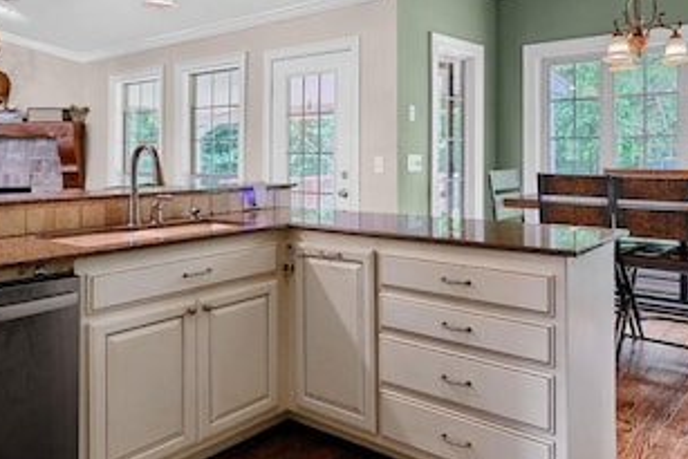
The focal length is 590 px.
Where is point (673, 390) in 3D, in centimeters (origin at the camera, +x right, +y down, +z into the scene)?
(168, 81, 298)

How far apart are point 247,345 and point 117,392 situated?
0.54 metres

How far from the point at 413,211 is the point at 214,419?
2275 mm

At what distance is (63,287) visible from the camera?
1965 millimetres

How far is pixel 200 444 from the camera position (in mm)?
2428

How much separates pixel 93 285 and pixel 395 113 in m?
2.56

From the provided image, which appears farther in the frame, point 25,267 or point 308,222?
point 308,222

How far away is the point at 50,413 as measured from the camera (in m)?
1.98

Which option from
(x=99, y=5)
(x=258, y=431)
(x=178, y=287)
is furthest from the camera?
(x=99, y=5)

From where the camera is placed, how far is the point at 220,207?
310 centimetres

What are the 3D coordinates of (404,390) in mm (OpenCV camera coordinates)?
(242, 596, 2322)

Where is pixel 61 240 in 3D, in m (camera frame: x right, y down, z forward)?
(-1.03, 0.02, 2.31)

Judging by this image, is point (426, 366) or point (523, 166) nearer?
point (426, 366)

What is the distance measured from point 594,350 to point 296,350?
1245 millimetres

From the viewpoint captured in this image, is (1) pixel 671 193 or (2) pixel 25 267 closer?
(2) pixel 25 267

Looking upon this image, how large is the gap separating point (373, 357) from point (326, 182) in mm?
2452

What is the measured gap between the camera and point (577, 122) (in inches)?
189

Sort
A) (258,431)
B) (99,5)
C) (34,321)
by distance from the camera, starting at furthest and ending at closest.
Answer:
(99,5) > (258,431) > (34,321)

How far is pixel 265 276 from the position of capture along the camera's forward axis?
2596 mm

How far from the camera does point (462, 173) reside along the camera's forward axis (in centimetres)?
504

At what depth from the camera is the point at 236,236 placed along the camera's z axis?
2468 mm

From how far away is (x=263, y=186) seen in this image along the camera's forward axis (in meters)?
3.32

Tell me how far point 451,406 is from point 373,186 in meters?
2.31
